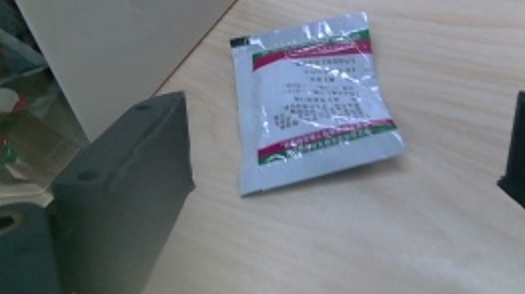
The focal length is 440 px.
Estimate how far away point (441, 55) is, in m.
0.210
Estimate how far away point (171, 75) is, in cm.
22.7
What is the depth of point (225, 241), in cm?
17.2
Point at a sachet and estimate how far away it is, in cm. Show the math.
Location: (313, 99)
Edge pixels: (239, 117), (377, 83)
Span in pixels = √((377 − 239)² + (117 − 83)²) = 142 px
Real span ≈ 6.6 cm
Distance from the camera = focal length × real span / span in pixels = 440 × 6.6 / 142 = 20.5 cm
